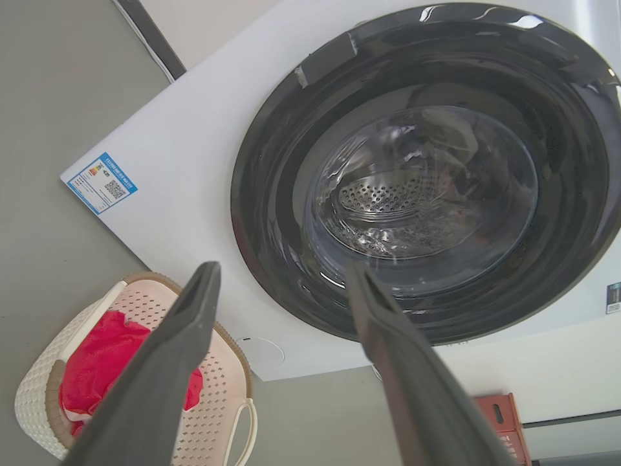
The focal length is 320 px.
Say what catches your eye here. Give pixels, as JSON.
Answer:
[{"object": "basket", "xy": [37, 402]}, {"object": "red crate", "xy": [499, 420]}]

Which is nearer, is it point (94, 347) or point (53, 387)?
point (53, 387)

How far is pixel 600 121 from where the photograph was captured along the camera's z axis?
12.64 inches

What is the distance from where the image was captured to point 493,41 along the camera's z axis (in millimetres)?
301

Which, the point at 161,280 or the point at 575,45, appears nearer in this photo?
the point at 575,45

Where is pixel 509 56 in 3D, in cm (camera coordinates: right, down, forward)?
(19.2, -17.1, 30.8)

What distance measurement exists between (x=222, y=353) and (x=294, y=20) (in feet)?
1.512

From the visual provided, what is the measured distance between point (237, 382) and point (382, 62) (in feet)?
1.611

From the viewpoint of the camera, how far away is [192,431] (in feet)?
1.621

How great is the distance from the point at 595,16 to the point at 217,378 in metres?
0.633

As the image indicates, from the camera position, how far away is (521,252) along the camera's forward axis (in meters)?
0.460

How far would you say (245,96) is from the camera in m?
0.364

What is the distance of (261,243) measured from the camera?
0.462 meters

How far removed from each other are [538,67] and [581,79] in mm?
41

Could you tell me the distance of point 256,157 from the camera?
0.394 m

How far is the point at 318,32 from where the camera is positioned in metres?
0.317

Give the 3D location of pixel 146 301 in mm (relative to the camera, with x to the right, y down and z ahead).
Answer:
(-233, 97, 437)
